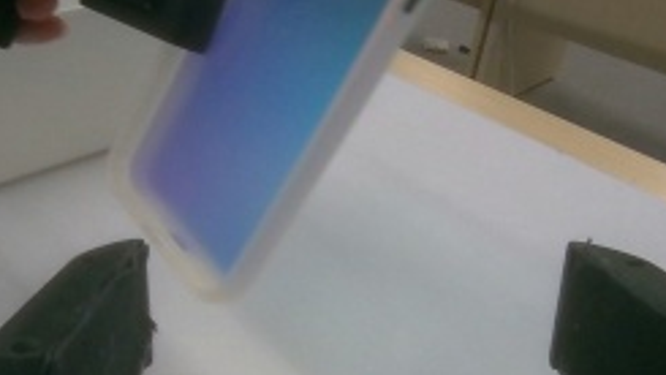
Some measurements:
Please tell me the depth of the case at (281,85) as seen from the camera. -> Estimated at 7 in.
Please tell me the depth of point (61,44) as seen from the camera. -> Estimated at 12 in.
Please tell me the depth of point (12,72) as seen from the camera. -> Estimated at 12 in.
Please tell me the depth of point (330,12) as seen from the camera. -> Estimated at 6 in.
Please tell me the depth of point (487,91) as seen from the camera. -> Estimated at 22 in.
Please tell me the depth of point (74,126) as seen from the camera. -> Estimated at 14 in.
